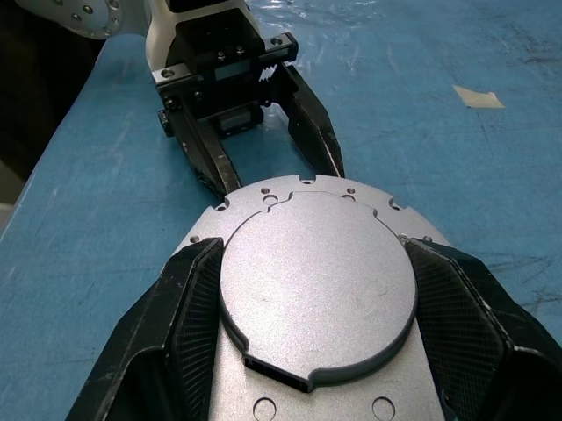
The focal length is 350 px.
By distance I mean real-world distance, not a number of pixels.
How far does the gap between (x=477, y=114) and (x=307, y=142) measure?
0.13m

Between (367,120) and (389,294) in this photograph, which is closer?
(389,294)

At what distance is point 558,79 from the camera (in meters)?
0.25

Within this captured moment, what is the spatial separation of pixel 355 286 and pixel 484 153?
0.540 feet

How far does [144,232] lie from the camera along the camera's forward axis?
0.581 feet

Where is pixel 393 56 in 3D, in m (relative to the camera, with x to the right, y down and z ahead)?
(0.097, -0.126, 0.282)

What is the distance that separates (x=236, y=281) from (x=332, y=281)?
0.03 meters

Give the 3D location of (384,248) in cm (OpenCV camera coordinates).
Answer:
(3.0, 1.1, 9.6)

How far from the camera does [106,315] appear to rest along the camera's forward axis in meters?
0.15

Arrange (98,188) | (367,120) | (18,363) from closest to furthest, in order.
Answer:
(18,363)
(98,188)
(367,120)

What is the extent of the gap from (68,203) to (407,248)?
0.18 m

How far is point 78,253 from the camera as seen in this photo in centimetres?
17.0

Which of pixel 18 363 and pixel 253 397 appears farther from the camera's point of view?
pixel 18 363

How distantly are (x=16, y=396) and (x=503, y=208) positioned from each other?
0.23 meters

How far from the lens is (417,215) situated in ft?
0.38

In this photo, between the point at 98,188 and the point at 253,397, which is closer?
the point at 253,397

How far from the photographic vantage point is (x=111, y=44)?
0.31 m

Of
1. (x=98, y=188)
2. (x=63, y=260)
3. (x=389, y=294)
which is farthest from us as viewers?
(x=98, y=188)

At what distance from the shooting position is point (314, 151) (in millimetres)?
184

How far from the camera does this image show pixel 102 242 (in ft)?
0.57

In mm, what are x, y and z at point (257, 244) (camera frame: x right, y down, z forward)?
(-5, 10, 98)

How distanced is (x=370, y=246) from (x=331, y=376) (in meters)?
0.04

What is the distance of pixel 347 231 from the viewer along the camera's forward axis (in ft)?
0.33
